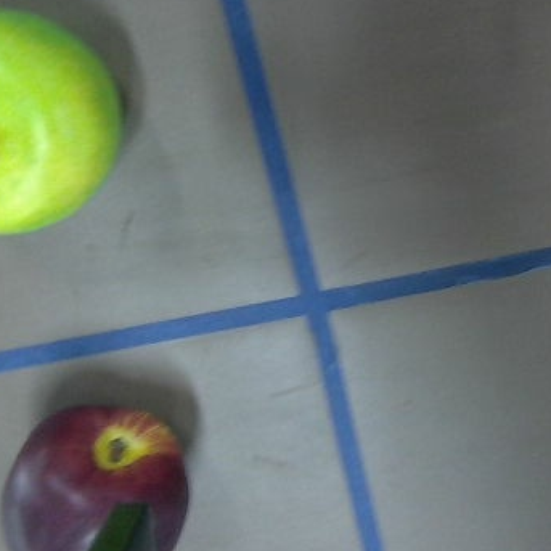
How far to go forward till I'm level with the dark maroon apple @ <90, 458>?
I'd say 0.126 m.
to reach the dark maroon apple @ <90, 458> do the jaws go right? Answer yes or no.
No
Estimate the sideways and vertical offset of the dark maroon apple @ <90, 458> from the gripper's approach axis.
The gripper should go 0.102 m left and 0.039 m down.
